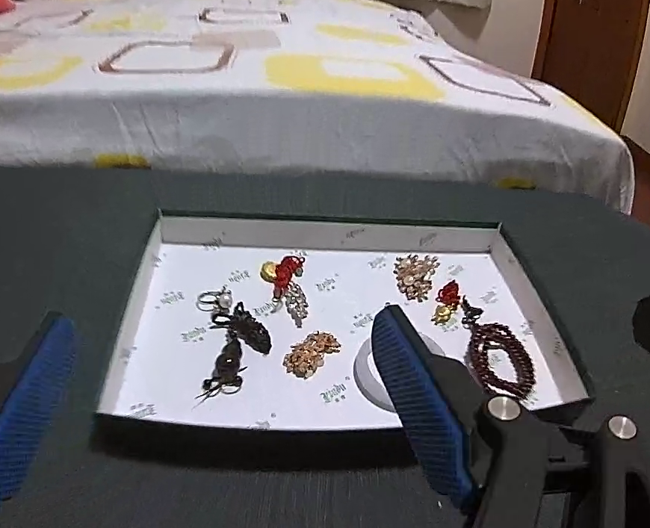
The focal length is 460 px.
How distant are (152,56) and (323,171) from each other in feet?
1.253

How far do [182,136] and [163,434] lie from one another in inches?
16.73

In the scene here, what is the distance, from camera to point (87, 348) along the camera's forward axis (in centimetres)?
29.8

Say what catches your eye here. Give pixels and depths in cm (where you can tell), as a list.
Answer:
- bed [145, 85]: 55.7 cm
- black pendant [231, 349]: 32.0 cm
- dark red bead bracelet [503, 358]
- shallow white-lined tray [137, 294]: 33.6 cm

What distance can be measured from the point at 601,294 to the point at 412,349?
0.446 meters

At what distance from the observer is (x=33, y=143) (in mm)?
525

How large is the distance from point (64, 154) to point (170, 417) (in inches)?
17.69

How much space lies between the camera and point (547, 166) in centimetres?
65.9

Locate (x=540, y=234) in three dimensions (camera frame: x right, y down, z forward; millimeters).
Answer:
(273, -27, 530)

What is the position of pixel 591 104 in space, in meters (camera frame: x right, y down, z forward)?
(1.573, -0.808, 2.182)

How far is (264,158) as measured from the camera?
0.586 m

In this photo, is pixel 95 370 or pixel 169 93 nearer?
pixel 95 370

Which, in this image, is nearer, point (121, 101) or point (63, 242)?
point (63, 242)

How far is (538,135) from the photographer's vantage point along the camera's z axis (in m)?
0.633

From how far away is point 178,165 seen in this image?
0.570 m

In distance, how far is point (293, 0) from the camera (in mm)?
1440

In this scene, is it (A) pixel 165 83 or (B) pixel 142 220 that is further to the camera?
(A) pixel 165 83

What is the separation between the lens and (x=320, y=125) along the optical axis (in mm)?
581
